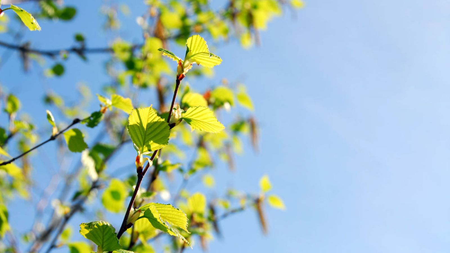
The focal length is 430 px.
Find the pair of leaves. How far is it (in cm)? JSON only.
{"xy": [194, 55], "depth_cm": 27.9}
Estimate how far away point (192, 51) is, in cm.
27.9
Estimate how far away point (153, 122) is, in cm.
26.7
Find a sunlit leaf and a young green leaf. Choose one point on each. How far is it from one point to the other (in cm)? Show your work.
Sunlit leaf: at (147, 130), depth ≈ 26.5 cm
Young green leaf: at (165, 219), depth ≈ 28.5 cm
Offset across the image ≈ 6.0 cm
Depth offset = 28.5 − 26.5 = 2.0 cm
Total distance = √(offset across the image² + depth offset²) = √(6.0² + 2.0²) = 6.3 cm
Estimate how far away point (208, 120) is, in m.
0.290
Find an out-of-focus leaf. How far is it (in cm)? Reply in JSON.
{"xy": [26, 18], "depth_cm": 31.4}
